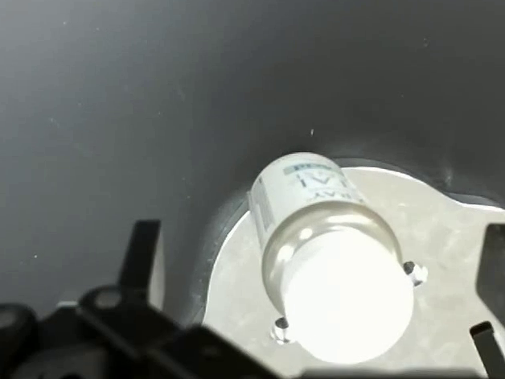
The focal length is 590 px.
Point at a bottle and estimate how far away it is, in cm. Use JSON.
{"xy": [338, 285], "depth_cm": 18.4}
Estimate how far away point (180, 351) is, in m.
0.093
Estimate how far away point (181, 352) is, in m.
0.092
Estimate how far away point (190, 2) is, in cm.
28.2
